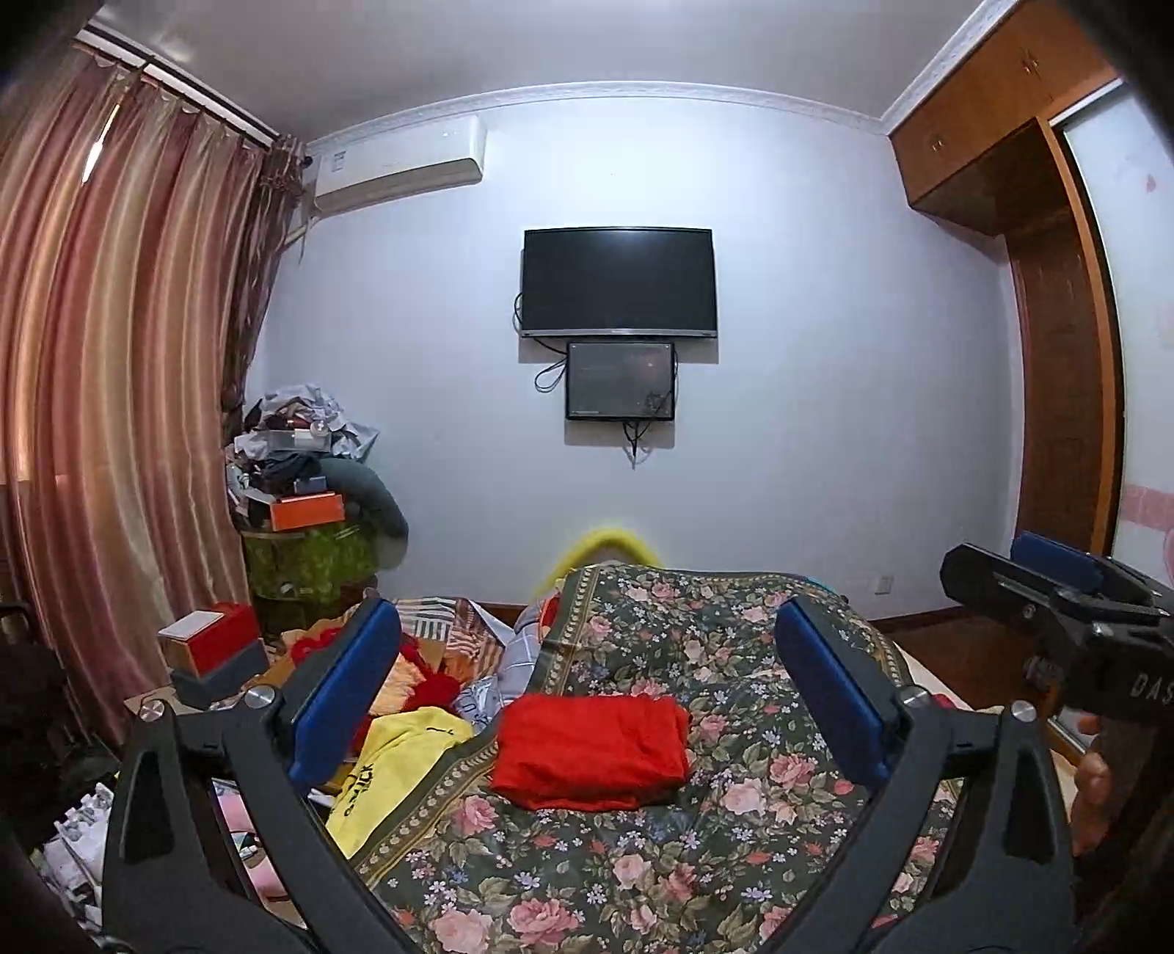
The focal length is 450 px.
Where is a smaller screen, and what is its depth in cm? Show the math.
Location: (621, 380)
Edges: (566, 380), (674, 380)
Size in the image = 674 - 566 = 108 px
Physical size ~ 38.4 cm
Depth = focal length * physical size / size in the image = 450 * 38.4 / 108 = 160.0 cm
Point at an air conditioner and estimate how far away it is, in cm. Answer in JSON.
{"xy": [400, 166], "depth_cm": 144.5}
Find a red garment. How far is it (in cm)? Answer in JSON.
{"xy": [591, 749], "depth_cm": 49.7}
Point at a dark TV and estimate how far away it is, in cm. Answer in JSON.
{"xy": [618, 281], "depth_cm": 153.5}
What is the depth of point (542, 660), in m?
0.74
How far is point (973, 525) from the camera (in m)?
1.62
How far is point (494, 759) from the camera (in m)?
0.52
